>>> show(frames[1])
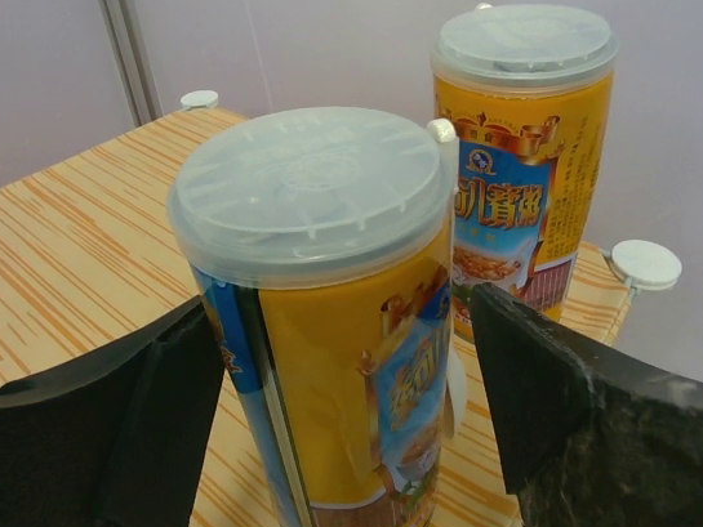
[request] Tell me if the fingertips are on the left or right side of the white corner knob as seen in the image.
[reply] Left.
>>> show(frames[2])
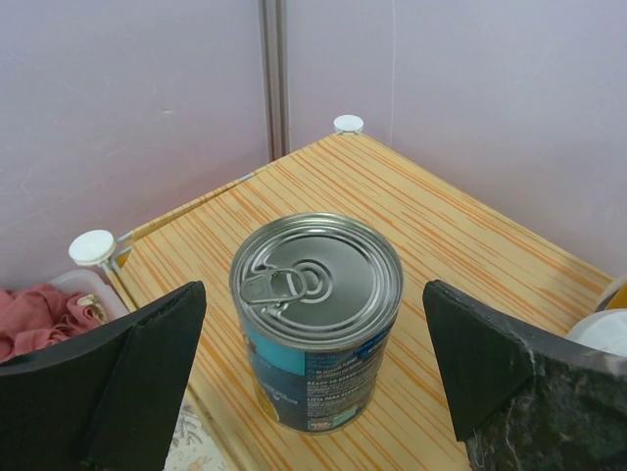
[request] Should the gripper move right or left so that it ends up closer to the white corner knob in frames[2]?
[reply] Left.
